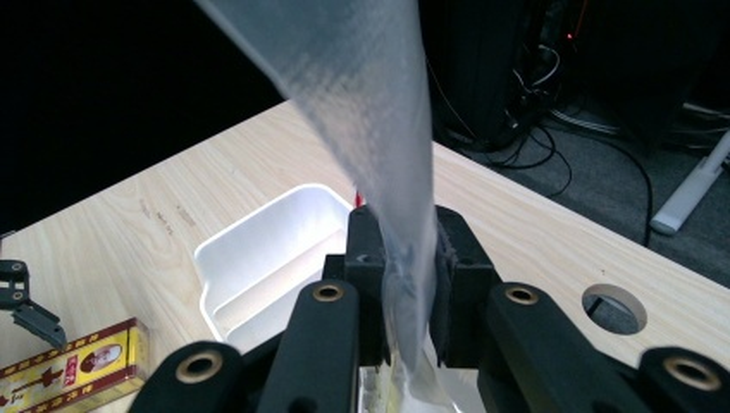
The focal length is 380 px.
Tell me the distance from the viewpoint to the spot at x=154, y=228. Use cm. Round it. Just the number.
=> 46
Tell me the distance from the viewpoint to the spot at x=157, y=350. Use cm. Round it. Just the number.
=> 34
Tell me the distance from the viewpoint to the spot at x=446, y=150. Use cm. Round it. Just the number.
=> 50
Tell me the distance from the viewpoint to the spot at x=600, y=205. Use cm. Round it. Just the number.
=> 129
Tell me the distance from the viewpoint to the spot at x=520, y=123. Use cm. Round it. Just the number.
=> 149
